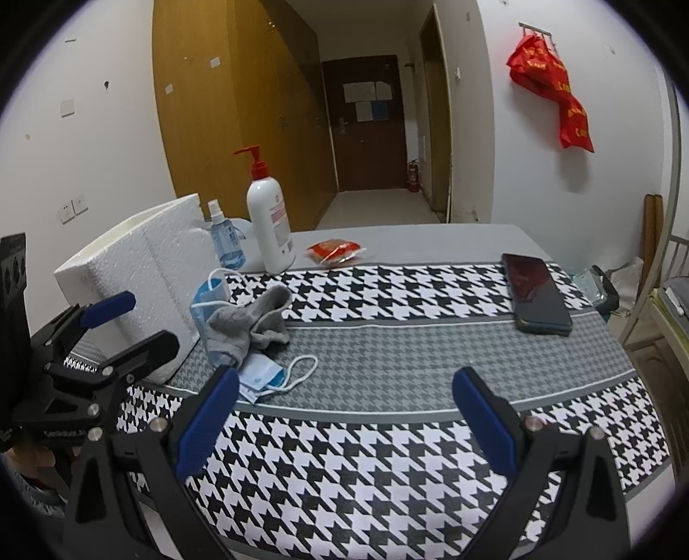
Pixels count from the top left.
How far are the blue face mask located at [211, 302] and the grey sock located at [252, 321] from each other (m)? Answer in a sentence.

The distance from the blue face mask located at [211, 302] to the grey sock located at [252, 321] is 0.04 metres.

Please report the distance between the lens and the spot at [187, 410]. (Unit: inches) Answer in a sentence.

The distance from the camera to the spot at [187, 410] is 3 inches.

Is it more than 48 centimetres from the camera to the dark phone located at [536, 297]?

nope

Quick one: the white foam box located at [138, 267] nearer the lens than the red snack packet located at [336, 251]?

yep

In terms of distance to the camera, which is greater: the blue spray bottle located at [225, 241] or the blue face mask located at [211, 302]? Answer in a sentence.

Of the blue spray bottle located at [225, 241] and the blue face mask located at [211, 302], the one with the larger depth is the blue spray bottle.

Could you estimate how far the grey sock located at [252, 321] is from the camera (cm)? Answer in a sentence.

The estimated depth of the grey sock located at [252, 321] from the camera is 24 centimetres.

